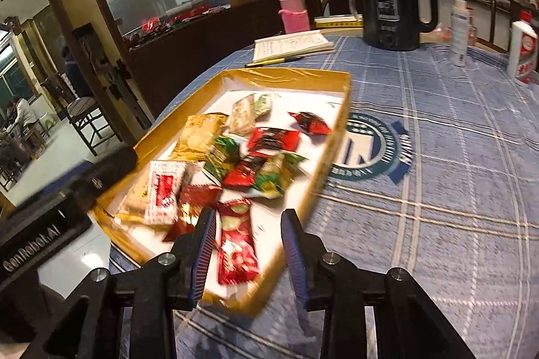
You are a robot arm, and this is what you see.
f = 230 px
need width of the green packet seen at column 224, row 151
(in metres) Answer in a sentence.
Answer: From the image, the width of the green packet seen at column 224, row 151 is estimated at 0.034 m.
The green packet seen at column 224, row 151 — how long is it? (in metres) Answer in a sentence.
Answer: End to end, the green packet seen at column 224, row 151 spans about 0.048 m.
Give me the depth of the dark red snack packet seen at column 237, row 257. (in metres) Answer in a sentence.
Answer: Measured from the camera, the dark red snack packet seen at column 237, row 257 is 0.177 m away.
